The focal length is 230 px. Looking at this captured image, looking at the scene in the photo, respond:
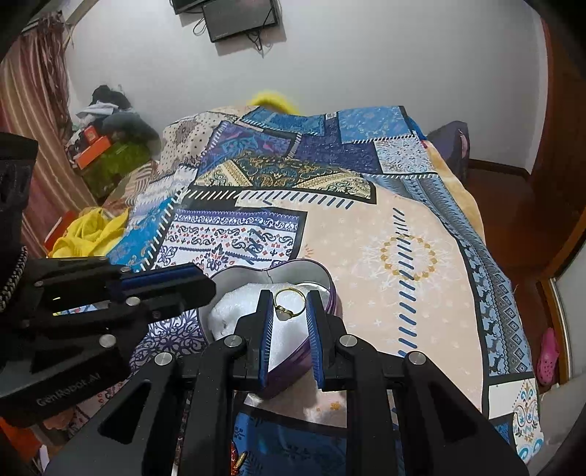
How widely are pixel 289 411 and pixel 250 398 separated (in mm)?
28

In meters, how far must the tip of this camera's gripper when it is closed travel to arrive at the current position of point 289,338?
0.025

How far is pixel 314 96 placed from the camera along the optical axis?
1108 millimetres

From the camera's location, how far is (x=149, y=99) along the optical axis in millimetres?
1170

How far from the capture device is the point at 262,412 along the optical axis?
11.4 cm

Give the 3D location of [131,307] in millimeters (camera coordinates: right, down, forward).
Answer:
(-67, 28, 79)

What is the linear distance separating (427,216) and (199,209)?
0.893ft

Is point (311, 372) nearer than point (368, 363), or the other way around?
point (368, 363)

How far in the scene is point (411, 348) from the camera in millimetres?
123

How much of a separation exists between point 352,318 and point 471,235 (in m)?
0.218

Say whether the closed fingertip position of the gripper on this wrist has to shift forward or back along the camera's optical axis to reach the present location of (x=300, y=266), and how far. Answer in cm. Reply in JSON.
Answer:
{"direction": "forward", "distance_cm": 3.8}

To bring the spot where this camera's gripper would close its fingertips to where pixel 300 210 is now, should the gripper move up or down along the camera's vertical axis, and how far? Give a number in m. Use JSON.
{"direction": "up", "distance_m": 0.070}

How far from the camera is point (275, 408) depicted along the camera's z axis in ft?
0.379

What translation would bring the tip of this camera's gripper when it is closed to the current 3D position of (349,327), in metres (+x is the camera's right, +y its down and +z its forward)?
(0.045, 0.024, 0.021)

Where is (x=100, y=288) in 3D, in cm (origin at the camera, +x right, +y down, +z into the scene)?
(-10.6, 2.7, 9.6)

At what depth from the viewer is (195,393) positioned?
52 mm

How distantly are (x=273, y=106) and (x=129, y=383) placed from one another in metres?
1.406

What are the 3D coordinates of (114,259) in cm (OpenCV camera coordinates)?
(-23.1, 2.3, 24.2)

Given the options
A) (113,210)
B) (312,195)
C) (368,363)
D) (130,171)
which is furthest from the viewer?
(130,171)

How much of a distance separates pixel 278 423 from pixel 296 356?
0.049 m

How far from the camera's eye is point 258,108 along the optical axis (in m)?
0.721

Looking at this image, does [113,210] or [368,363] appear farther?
[113,210]

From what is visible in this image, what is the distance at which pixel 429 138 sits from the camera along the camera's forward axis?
102.1cm

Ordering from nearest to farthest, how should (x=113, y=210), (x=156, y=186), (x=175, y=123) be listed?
(x=156, y=186), (x=175, y=123), (x=113, y=210)

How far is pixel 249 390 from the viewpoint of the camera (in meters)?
0.065

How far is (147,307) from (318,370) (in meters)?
0.078

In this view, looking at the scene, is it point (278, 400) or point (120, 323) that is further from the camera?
point (278, 400)
